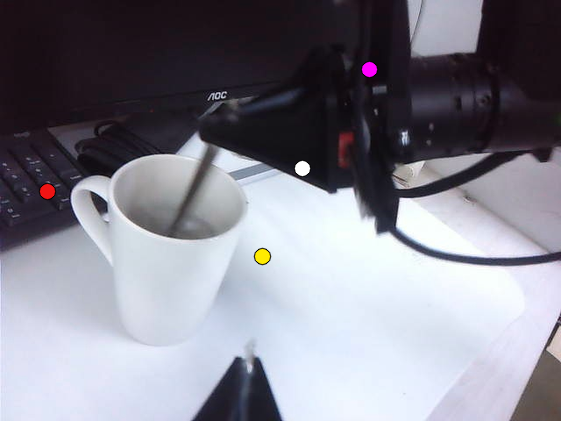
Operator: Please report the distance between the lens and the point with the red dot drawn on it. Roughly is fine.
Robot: 341 millimeters.
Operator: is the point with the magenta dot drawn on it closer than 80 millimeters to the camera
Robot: No.
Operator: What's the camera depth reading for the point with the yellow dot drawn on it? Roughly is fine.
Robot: 397 millimeters.
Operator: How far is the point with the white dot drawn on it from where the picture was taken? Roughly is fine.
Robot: 224 millimeters.
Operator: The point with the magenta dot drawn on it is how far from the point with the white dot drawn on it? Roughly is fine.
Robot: 62 millimeters.
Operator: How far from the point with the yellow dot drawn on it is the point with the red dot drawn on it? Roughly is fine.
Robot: 198 millimeters.
